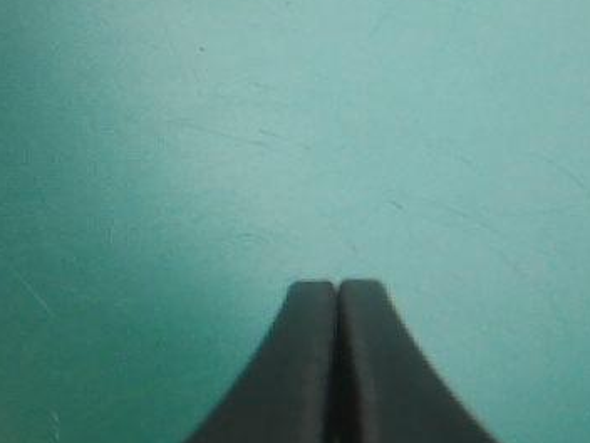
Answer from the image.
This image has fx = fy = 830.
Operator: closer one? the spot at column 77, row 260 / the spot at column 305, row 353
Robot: the spot at column 305, row 353
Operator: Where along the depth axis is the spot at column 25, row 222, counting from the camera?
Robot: 12.5in
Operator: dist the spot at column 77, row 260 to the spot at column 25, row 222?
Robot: 0.9in
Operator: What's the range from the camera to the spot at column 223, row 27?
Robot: 12.8in
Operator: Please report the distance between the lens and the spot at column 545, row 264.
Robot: 13.1in
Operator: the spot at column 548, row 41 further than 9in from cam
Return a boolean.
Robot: true
